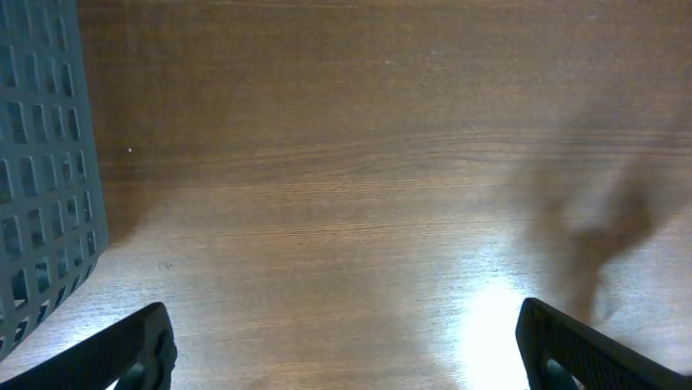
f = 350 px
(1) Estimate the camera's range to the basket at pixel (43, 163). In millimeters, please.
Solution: 266 millimeters
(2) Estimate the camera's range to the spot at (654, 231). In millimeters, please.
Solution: 430 millimeters
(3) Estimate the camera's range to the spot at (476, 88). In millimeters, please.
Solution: 380 millimeters
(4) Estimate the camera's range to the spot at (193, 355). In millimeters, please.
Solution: 405 millimeters
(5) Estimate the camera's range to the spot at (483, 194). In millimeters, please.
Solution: 401 millimeters
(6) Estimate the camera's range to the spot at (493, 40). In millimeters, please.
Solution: 373 millimeters
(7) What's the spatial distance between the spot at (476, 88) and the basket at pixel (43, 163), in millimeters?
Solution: 400 millimeters
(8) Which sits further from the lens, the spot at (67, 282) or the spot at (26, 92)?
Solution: the spot at (67, 282)
